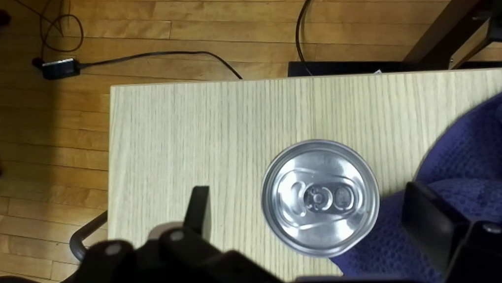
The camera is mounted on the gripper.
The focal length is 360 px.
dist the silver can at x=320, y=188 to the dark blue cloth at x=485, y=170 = 13.1 cm
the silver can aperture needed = 5.8 cm
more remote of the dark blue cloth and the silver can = the dark blue cloth
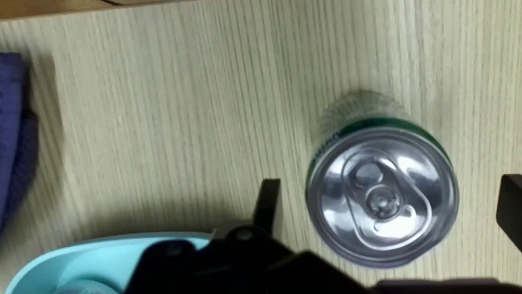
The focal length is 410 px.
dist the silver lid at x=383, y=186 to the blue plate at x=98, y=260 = 22.1 cm
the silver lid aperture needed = 5.5 cm
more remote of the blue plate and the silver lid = the blue plate
